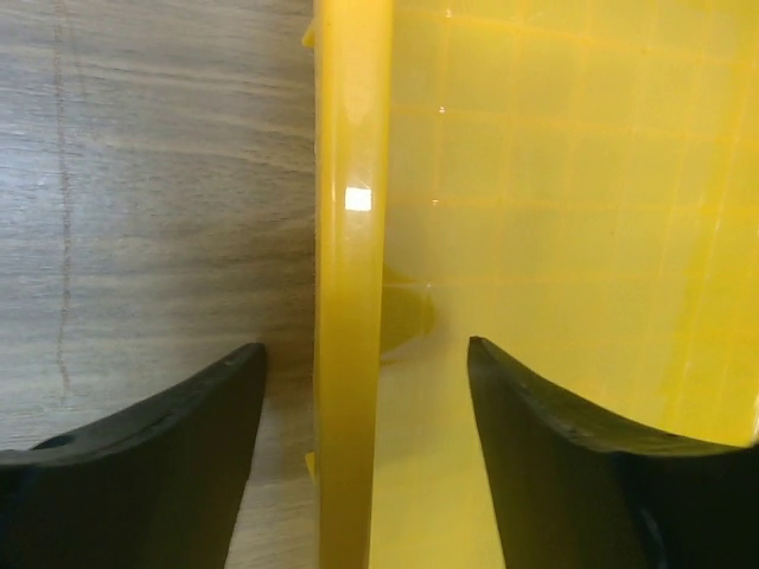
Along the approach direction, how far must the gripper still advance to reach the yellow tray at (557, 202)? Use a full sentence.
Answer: The approach depth from the fingertips to the yellow tray is about 0.057 metres.
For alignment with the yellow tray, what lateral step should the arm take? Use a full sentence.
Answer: The side offset from the fingertips to the yellow tray works out to 0.072 metres to the right.
